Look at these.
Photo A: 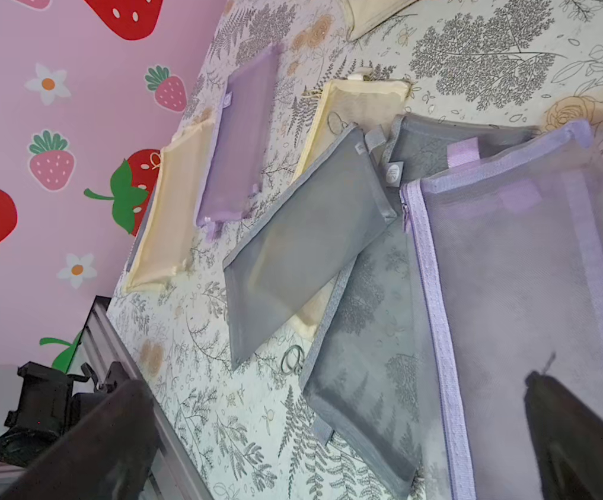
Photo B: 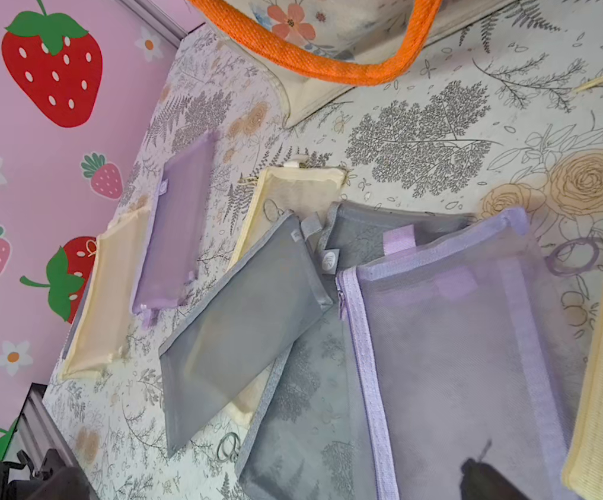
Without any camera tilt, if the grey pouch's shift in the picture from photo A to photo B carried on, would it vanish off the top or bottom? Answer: Bottom.
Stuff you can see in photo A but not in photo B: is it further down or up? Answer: Down.
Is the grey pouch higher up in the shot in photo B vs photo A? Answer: No.
